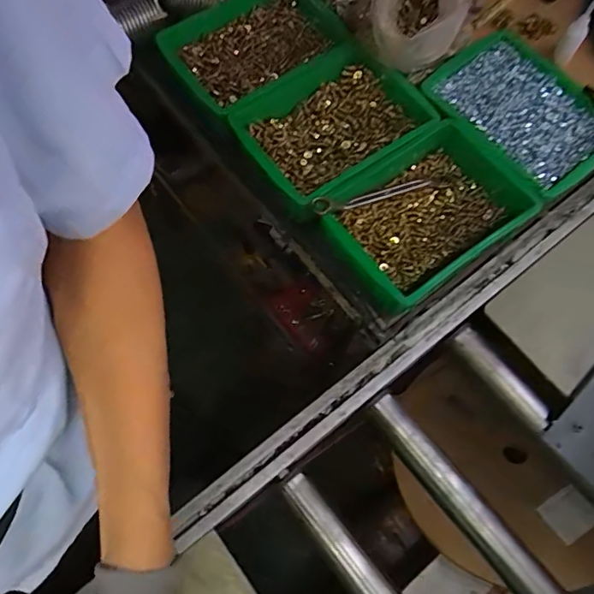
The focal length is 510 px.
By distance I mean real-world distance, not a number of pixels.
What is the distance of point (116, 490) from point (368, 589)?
0.389 metres

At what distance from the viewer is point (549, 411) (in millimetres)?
652

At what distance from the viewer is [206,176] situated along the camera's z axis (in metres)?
1.063

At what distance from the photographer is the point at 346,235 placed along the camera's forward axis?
0.644 m

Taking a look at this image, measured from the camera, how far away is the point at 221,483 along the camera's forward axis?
60.1 cm

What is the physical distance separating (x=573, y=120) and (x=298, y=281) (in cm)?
57.0

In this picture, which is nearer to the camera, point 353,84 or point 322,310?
point 353,84

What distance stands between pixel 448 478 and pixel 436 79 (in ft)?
1.825

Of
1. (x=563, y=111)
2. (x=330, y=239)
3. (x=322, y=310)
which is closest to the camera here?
(x=330, y=239)

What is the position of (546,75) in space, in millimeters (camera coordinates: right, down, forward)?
(364, -323, 746)

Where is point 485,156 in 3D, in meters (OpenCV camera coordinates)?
(0.262, -0.195, 0.707)

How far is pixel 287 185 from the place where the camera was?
2.149ft

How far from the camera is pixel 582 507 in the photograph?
0.764 m

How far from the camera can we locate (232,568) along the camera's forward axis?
568 millimetres

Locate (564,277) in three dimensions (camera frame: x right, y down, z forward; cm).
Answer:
(38.1, -2.7, 72.8)

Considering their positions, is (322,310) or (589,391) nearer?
(589,391)

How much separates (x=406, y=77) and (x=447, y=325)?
36.5 centimetres

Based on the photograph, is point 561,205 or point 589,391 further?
point 561,205

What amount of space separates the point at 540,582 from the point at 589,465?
0.151m

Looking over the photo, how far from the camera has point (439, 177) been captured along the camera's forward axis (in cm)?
73.0

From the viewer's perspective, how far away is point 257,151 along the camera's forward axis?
67.3 centimetres

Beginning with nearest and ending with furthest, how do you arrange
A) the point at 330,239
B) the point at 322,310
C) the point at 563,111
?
the point at 330,239 < the point at 563,111 < the point at 322,310

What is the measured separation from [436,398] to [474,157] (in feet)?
1.437
